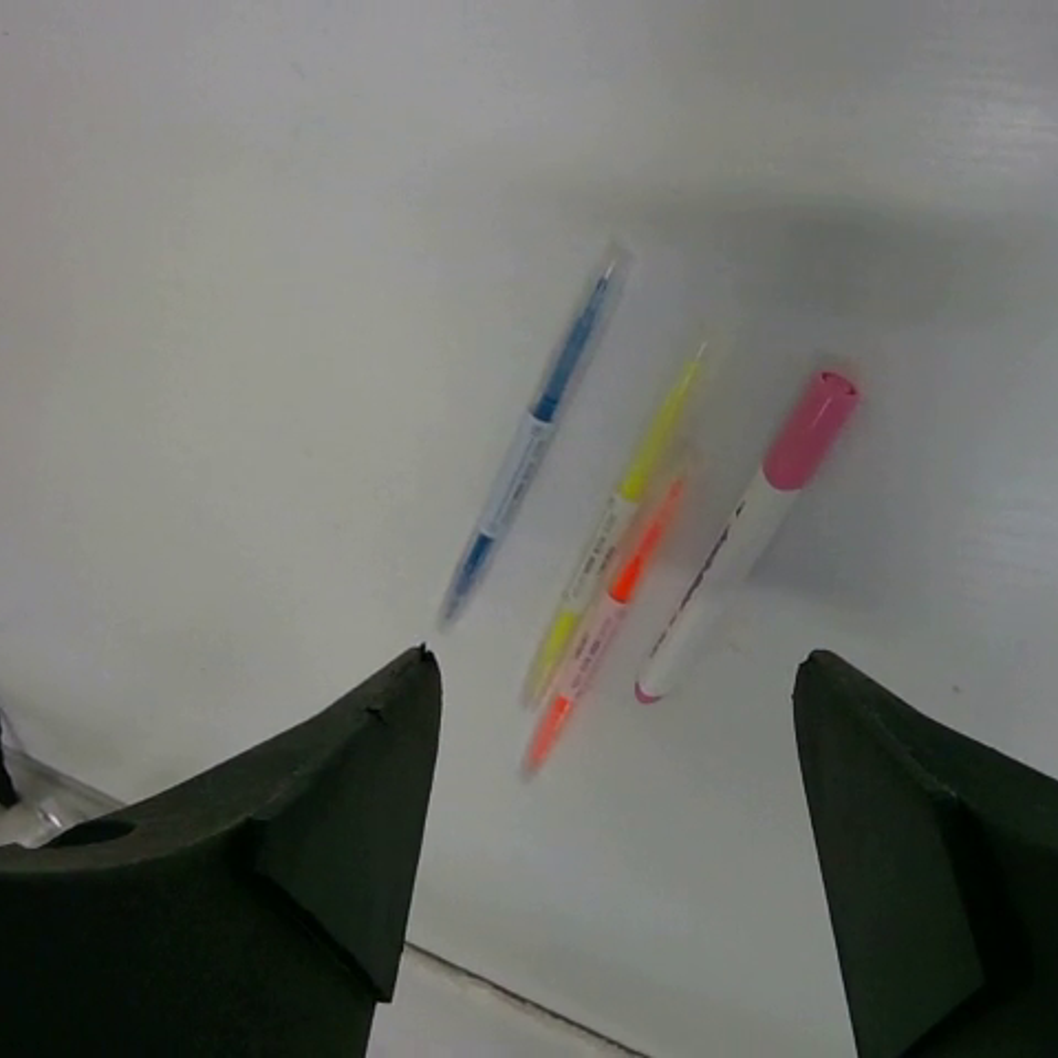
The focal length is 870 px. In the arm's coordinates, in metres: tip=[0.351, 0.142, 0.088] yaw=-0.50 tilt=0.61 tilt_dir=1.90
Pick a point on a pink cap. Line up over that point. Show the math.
Pink cap: at (805, 439)
Spot straight below the gripper: (785, 478)
Error right in the image ≈ 0.004 m
Error up in the image ≈ 0.011 m
Image right, in the arm's axes = (cos(yaw), sin(yaw)) = (cos(-0.50), sin(-0.50)) = (0.878, -0.479)
Image up, in the arm's axes = (-sin(yaw), cos(yaw)) = (0.479, 0.878)
Move = error right × image right + error up × image up = 0.004 × (0.878, -0.479) + 0.011 × (0.479, 0.878) = (0.009, 0.008) m
Target = tip + move = (0.351, 0.142) + (0.009, 0.008) = (0.360, 0.150) m
Length of the move = √(0.009² + 0.008²) = 0.012 m
Lined up before the move (within 0.02 m)? 0.012 < 0.02, so yes
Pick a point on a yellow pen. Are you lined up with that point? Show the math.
Yellow pen: at (620, 508)
Spot straight below the gripper: (785, 478)
Error right in the image ≈ -0.050 m
Error up in the image ≈ -0.021 m
Image right, in the arm's axes = (cos(yaw), sin(yaw)) = (cos(-0.50), sin(-0.50)) = (0.878, -0.479)
Image up, in the arm's axes = (-sin(yaw), cos(yaw)) = (0.479, 0.878)
Move = error right × image right + error up × image up = -0.050 × (0.878, -0.479) + (-0.021) × (0.479, 0.878) = (-0.054, 0.006) m
Target = tip + move = (0.351, 0.142) + (-0.054, 0.006) = (0.297, 0.148) m
Length of the move = √((-0.054)² + 0.006²) = 0.054 m
Lined up (within 0.02 m)? 0.054 ≥ 0.02, so no
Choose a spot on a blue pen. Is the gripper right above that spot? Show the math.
Blue pen: at (532, 441)
Spot straight below the gripper: (785, 478)
Error right in the image ≈ -0.079 m
Error up in the image ≈ -0.003 m
Image right, in the arm's axes = (cos(yaw), sin(yaw)) = (cos(-0.50), sin(-0.50)) = (0.878, -0.479)
Image up, in the arm's axes = (-sin(yaw), cos(yaw)) = (0.479, 0.878)
Move = error right × image right + error up × image up = -0.079 × (0.878, -0.479) + (-0.003) × (0.479, 0.878) = (-0.071, 0.035) m
Target = tip + move = (0.351, 0.142) + (-0.071, 0.035) = (0.280, 0.177) m
Length of the move = √((-0.071)² + 0.035²) = 0.079 m
Lined up (within 0.02 m)? 0.079 ≥ 0.02, so no
